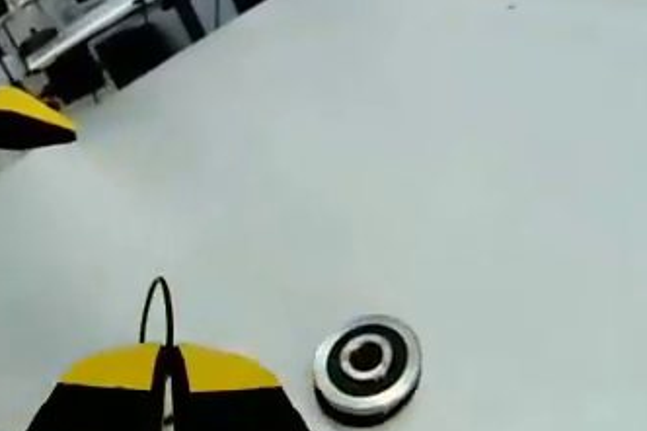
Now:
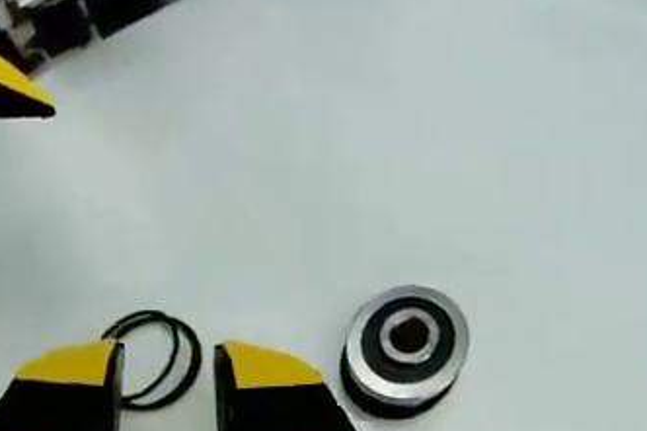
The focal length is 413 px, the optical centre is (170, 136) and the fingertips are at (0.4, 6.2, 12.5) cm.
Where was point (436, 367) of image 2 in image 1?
[390, 383]
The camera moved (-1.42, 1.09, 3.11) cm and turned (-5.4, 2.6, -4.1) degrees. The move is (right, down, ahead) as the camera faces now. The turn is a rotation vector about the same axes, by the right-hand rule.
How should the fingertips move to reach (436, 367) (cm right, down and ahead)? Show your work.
Same point in image 1: (390, 383)
Lens distortion: too large to triangulate
Estimated depth ≈ 9.0 cm
Right of the camera ≈ 7.9 cm
Down from the camera ≈ 6.9 cm
From the fingertips = (right, down, depth) − fingertips = (7.9, 6.9, 9.0) − (0.4, 6.2, 12.5) = (7.5, 0.7, -3.5) cm
If I closed now, would that point be between the fingertips? no
